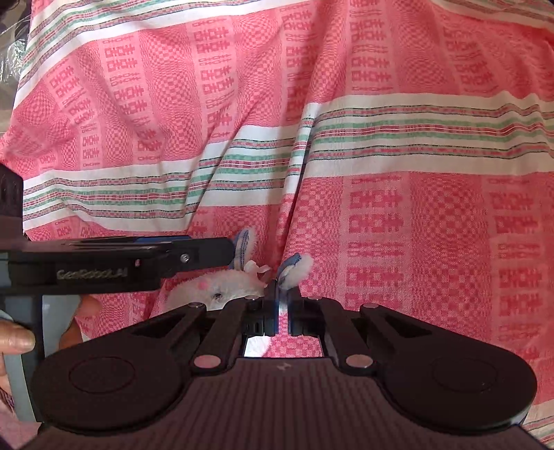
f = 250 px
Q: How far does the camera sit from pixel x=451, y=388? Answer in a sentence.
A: That's 3.9 centimeters.
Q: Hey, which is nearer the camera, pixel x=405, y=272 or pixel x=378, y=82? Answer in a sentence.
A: Pixel x=405, y=272 is nearer.
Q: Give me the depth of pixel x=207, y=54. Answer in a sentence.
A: It's roughly 24.2 centimeters from the lens.
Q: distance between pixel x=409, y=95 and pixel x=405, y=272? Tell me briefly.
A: Around 15.1 centimeters, point to point.
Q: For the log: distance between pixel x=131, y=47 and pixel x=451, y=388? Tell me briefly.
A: Straight line: 34.6 centimeters.
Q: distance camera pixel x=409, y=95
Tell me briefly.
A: About 18.8 centimeters from the camera.
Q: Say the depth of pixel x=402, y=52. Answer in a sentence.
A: It's roughly 19.7 centimeters from the lens.
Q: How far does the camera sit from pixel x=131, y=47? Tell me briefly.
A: Maybe 19.8 centimeters.
